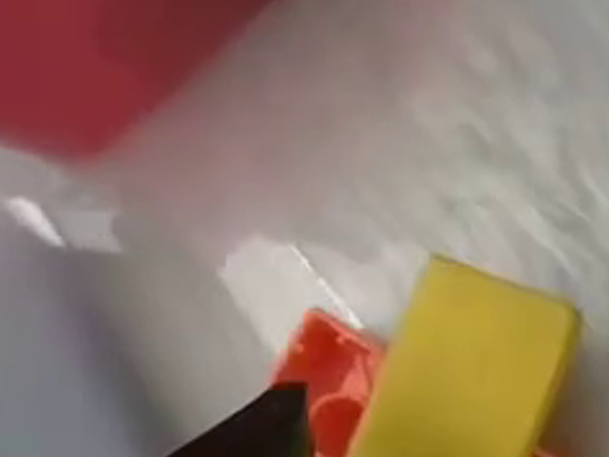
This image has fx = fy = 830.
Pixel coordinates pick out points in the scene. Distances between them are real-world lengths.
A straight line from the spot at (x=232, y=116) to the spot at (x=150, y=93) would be 1.9 centimetres long.
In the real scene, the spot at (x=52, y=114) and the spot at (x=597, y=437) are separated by 12.6 centimetres, point to point.
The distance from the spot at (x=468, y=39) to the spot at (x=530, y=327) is 7.9 centimetres.
